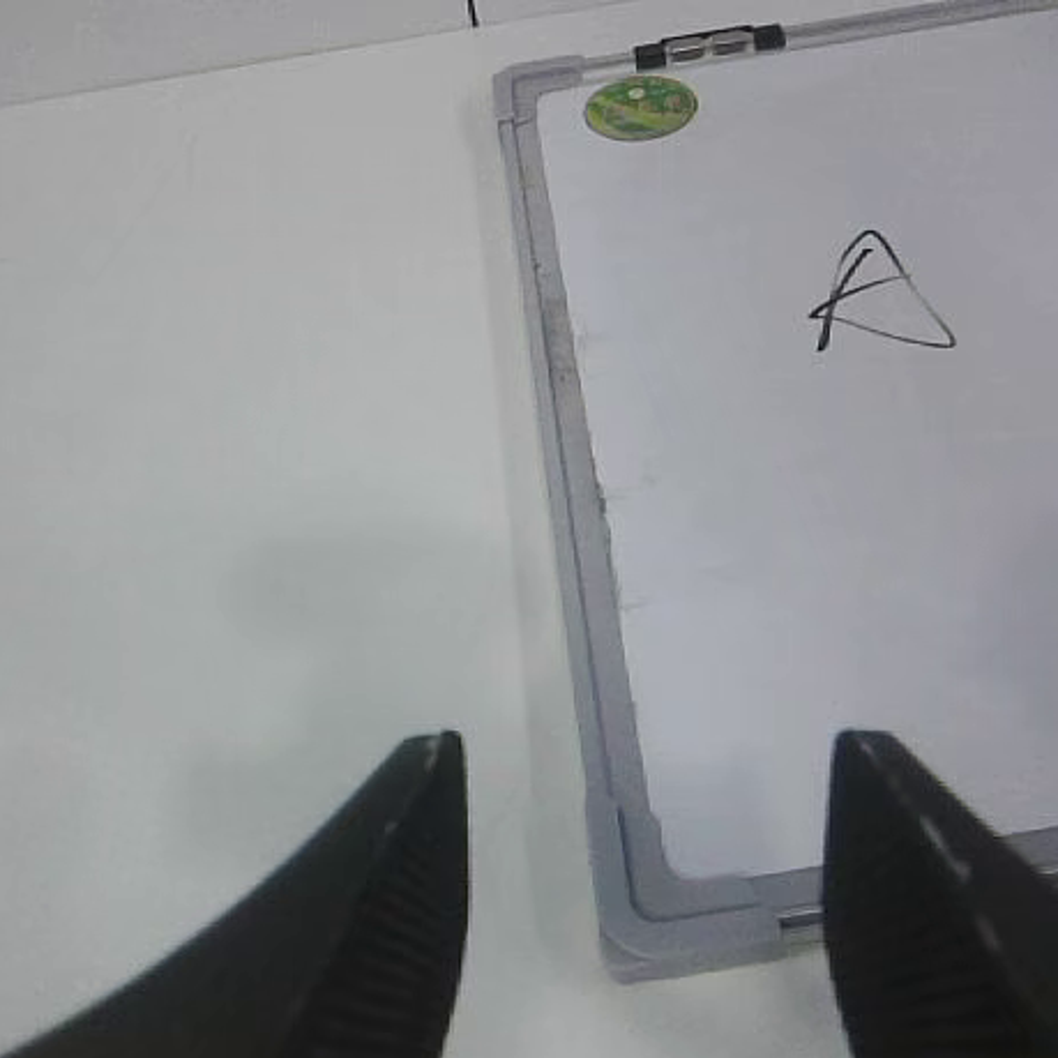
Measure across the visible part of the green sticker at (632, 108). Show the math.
True size ≈ 4.5 cm
Endpoints: (586, 108), (697, 108)
Size in pixels = 697 − 586 = 111 px
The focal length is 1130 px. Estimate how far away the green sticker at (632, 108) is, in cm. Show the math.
Depth = focal length × true size ÷ size in pixels = 1130 × 4.5 ÷ 111 = 45.8 cm
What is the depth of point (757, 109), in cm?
44.9
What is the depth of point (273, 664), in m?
0.32
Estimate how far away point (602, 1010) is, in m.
0.26
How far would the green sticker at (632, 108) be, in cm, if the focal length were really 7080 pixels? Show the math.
Depth = focal length × true size ÷ size in pixels = 7080 × 4.5 ÷ 111 = 287.0 cm
